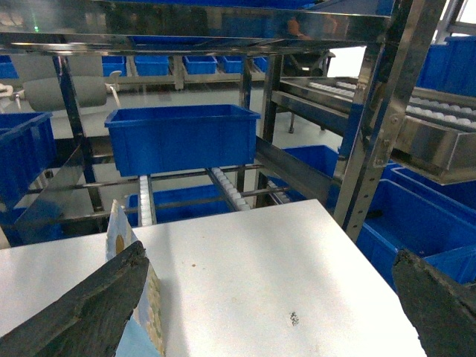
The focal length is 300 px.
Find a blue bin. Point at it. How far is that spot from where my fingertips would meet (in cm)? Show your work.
Where the fingertips would meet: pixel (270, 252), depth ≈ 10.1 cm
Blue bin: pixel (164, 139), depth ≈ 88.9 cm
Forward = object depth − fingertip depth = 88.9 − 10.1 = 78.8 cm
Right of the fingertips ≈ -24.7 cm
Down from the fingertips ≈ -16.0 cm
Distance = √(forward² + right² + down²) = √(78.8² + (-24.7)² + (-16.0)²) = 84.1 cm
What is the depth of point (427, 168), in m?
0.613
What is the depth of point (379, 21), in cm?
47.2
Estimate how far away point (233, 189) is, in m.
0.821
